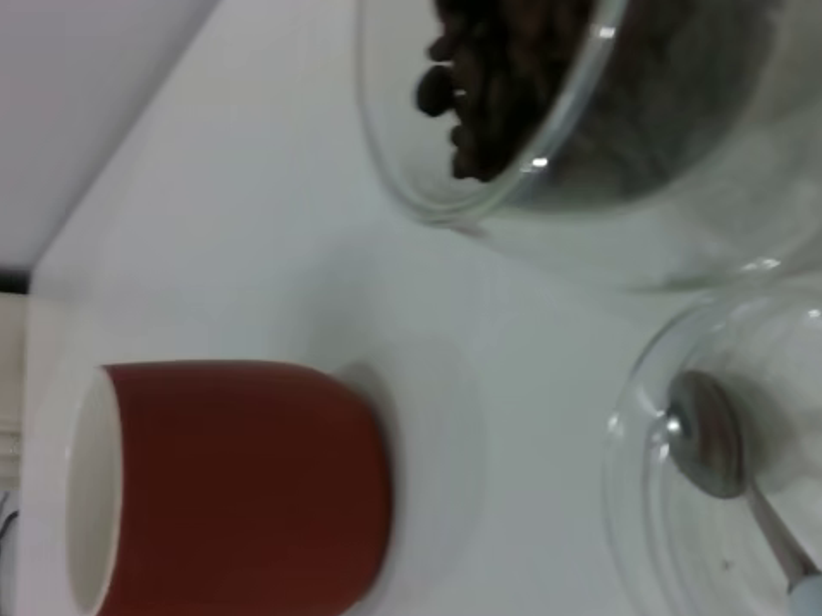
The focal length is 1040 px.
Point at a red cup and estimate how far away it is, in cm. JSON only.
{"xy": [239, 496], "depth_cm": 31.4}
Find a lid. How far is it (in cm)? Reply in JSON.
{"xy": [644, 510], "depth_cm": 24.1}
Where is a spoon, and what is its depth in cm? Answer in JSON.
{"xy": [714, 439], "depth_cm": 21.5}
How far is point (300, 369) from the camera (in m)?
0.357
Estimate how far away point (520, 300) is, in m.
0.288
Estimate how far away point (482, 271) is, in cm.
30.6
